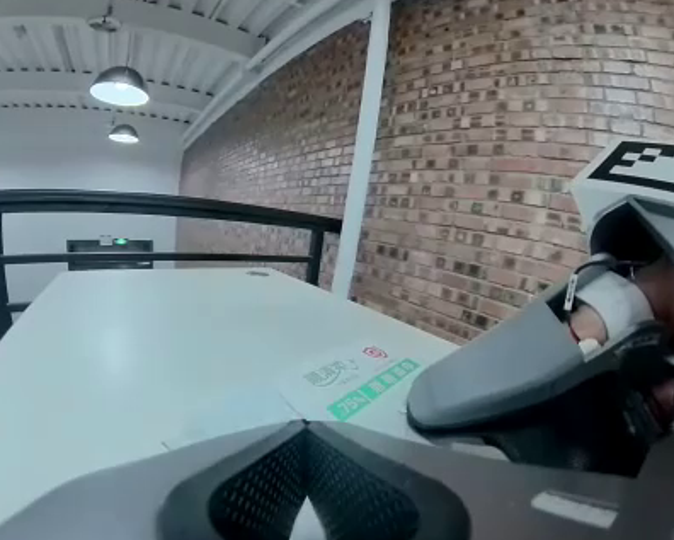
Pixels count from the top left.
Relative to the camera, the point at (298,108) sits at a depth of 187.3 cm.
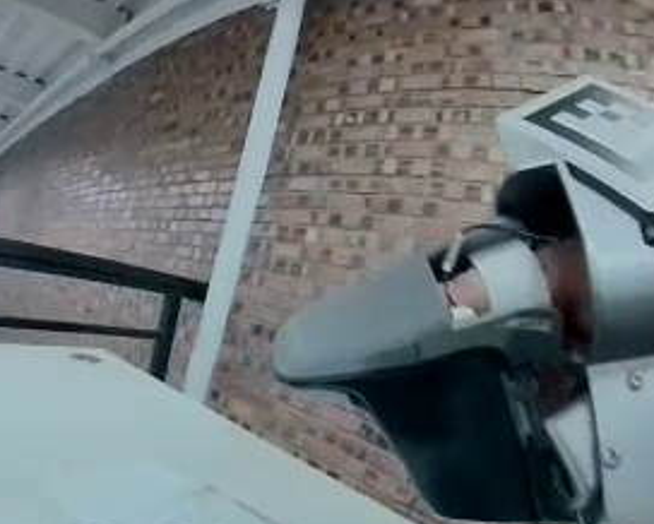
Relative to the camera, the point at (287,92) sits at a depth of 152.6 cm.
